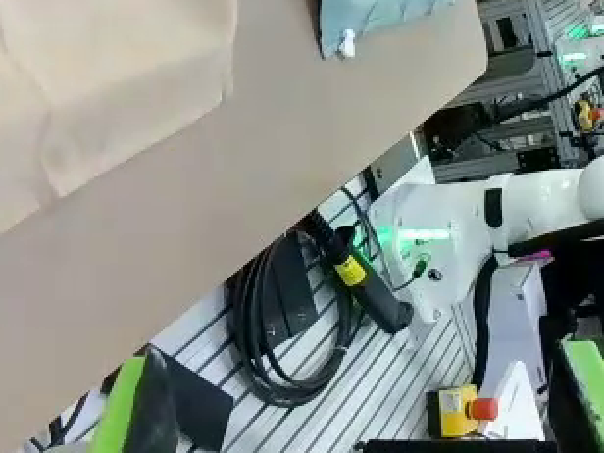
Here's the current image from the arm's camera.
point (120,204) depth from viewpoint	45.1 centimetres
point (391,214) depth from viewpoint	103.8 centimetres
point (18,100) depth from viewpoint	37.1 centimetres
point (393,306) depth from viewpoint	93.2 centimetres
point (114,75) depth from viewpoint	42.8 centimetres
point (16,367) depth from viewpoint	37.2 centimetres
